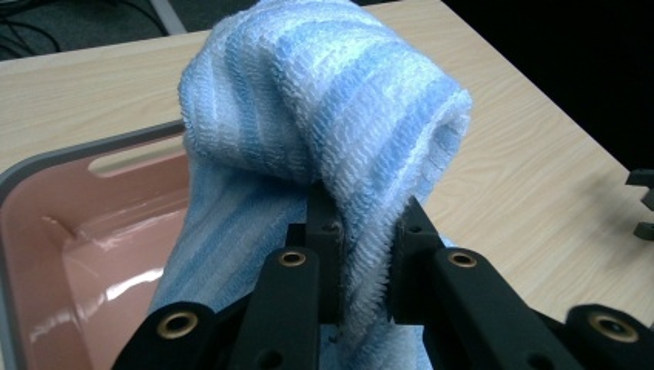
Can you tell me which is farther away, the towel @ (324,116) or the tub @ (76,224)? The tub
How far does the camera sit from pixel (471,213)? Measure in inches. 15.9 in
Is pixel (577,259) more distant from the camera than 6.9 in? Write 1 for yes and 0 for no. 1
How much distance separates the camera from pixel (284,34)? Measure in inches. 3.7 in
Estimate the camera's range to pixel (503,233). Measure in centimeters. 39.9 cm
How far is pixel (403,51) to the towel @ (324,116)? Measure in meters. 0.031 m
